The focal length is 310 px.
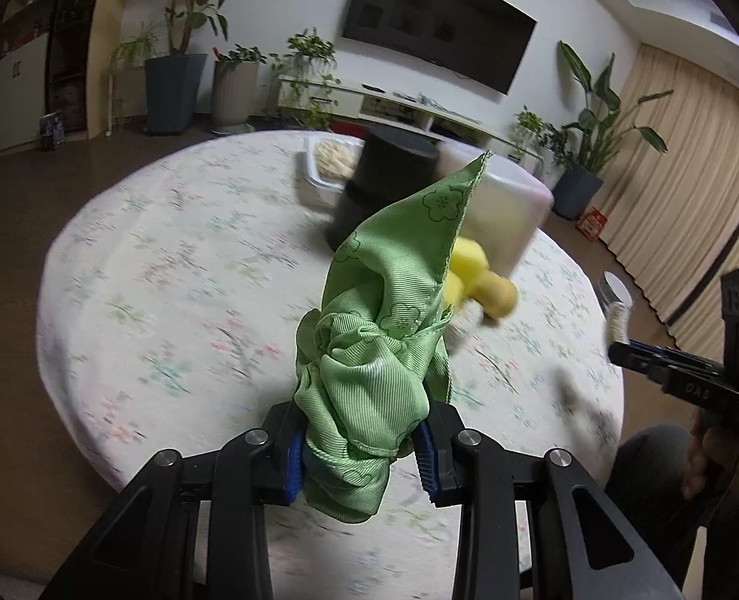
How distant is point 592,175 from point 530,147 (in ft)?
2.192

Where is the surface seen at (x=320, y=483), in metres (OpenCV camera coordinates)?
(-0.014, 0.056, 0.081)

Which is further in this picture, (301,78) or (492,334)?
(301,78)

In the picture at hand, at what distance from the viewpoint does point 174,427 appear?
13.8 cm

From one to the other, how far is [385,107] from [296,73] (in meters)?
0.714

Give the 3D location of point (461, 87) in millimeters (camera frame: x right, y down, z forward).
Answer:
(703, -1596, 1850)

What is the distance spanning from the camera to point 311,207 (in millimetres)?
329

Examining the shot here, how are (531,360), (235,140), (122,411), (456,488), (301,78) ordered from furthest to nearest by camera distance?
(301,78) → (235,140) → (531,360) → (122,411) → (456,488)

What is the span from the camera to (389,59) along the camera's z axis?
1.650 meters

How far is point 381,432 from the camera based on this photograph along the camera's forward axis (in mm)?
79

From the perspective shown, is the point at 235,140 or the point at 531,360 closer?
the point at 531,360

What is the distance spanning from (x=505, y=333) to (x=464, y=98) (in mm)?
2351

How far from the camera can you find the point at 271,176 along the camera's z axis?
35.7 cm

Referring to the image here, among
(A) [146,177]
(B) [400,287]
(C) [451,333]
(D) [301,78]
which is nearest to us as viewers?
(B) [400,287]

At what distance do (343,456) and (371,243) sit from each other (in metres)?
0.067

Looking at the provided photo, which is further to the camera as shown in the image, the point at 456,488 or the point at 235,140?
the point at 235,140

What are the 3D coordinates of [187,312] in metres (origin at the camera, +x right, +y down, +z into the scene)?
(-0.129, 0.009, 0.193)

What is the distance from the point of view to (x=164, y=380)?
155mm

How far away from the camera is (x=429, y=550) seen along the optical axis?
0.127 metres

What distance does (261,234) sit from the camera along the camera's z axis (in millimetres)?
275

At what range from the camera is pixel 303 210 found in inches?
12.68

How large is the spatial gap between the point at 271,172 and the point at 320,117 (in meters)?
1.508

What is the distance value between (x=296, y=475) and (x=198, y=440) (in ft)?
0.351
